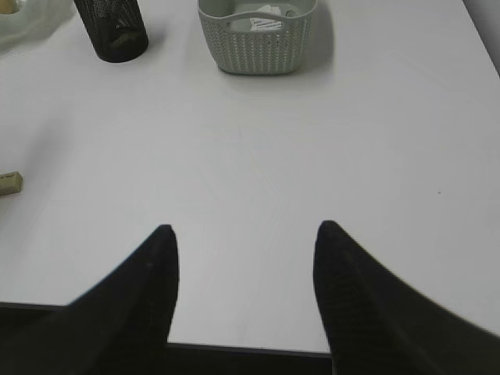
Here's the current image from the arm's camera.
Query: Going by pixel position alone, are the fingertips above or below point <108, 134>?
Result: Below.
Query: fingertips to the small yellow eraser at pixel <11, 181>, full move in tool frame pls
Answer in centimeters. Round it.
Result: Left: 25 centimeters; down: 11 centimeters; forward: 28 centimeters.
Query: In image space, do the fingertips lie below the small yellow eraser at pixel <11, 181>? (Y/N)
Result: Y.
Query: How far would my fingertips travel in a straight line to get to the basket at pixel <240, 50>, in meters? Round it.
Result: 0.40 meters.
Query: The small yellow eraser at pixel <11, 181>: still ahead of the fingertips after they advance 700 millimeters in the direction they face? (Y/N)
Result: N.
